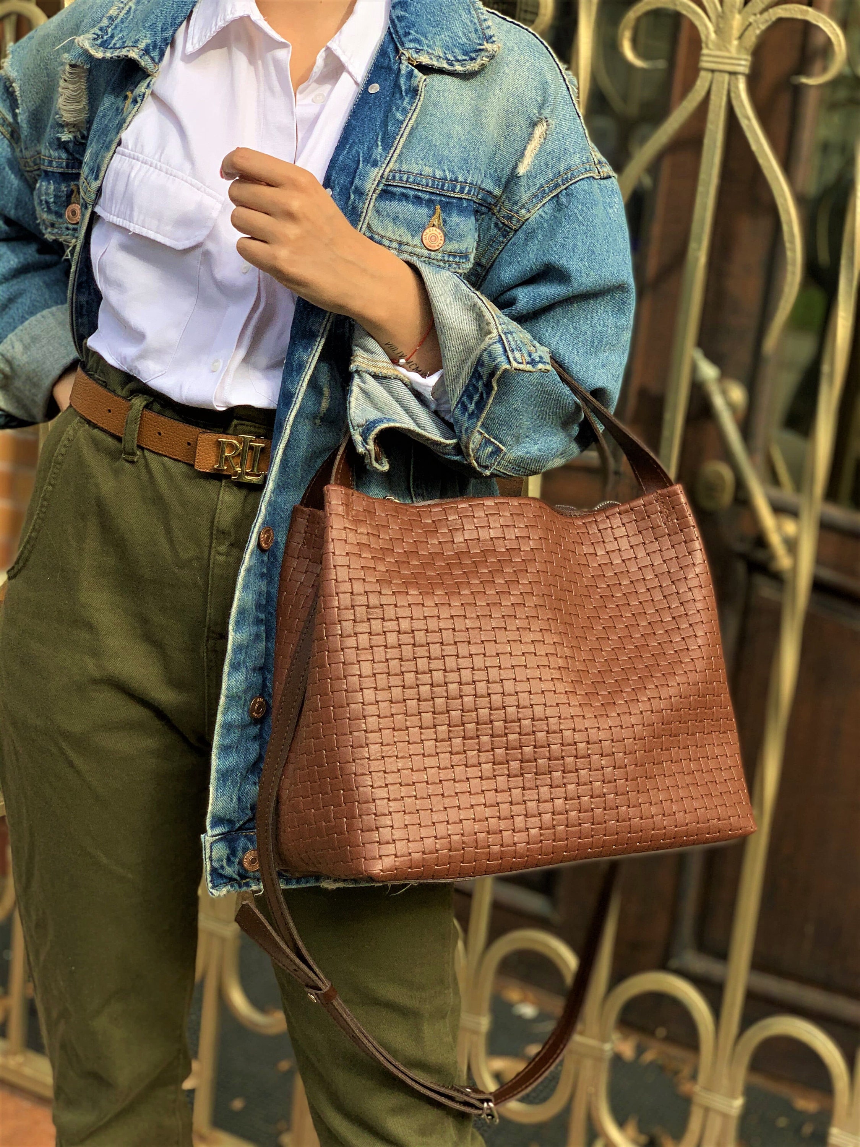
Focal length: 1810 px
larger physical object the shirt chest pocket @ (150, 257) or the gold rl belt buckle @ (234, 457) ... the shirt chest pocket
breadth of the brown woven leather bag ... 0.34 m
